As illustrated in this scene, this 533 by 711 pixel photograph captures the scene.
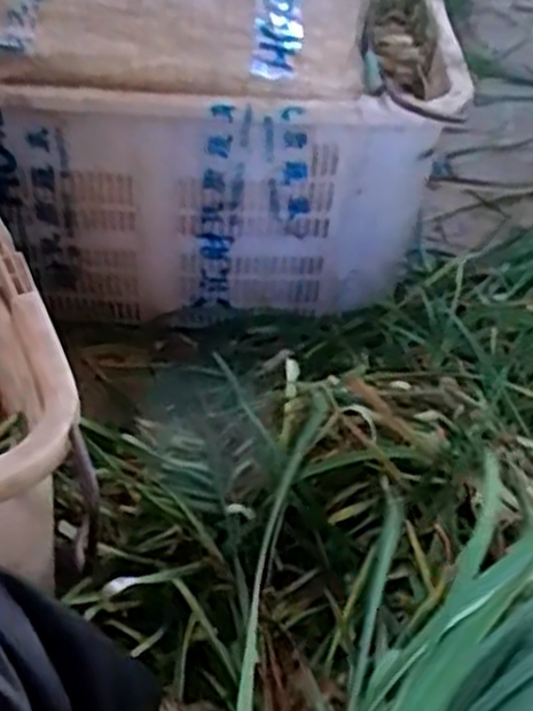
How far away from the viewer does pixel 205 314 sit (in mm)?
1182

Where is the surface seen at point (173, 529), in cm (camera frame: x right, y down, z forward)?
(-8.3, 15.5, 80.8)

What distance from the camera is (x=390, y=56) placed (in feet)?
3.523

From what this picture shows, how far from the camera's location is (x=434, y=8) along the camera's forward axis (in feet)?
3.692

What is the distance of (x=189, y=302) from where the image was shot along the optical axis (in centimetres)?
116.5

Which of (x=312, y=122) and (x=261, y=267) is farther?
(x=261, y=267)

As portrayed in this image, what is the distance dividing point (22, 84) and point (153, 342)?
362 millimetres

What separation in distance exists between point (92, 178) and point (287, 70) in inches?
9.58

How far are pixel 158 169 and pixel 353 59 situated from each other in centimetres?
24.6

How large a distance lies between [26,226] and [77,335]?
7.05 inches

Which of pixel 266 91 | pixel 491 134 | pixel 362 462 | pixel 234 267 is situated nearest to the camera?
pixel 362 462

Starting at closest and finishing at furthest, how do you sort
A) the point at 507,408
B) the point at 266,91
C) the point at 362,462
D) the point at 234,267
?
the point at 362,462 → the point at 507,408 → the point at 266,91 → the point at 234,267

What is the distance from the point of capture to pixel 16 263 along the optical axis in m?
0.747

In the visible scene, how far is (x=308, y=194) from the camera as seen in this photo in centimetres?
103.9

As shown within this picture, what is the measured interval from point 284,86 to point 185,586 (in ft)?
1.758

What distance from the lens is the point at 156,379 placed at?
1141mm

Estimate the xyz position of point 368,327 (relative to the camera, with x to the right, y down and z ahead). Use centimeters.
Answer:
(12.6, -3.4, 115.1)

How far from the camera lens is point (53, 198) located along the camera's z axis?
3.429 ft

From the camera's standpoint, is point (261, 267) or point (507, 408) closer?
point (507, 408)

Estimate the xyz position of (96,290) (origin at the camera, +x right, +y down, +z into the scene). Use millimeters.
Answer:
(-216, -82, 1160)

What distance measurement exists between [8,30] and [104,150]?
159 millimetres

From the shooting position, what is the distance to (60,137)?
0.977 metres

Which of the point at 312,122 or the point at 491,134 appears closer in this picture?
the point at 312,122
